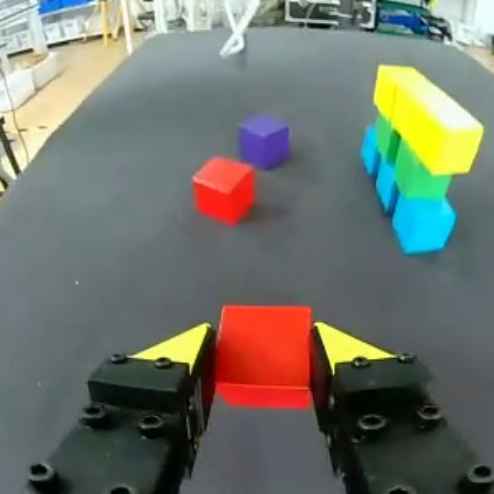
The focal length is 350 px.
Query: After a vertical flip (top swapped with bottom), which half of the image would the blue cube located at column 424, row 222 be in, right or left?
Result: Right
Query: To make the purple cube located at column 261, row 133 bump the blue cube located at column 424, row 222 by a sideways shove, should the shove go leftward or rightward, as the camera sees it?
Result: Rightward
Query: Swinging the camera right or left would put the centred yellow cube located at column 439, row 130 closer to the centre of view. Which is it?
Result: Right
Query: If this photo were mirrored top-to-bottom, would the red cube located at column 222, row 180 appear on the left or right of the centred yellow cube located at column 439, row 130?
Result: Left
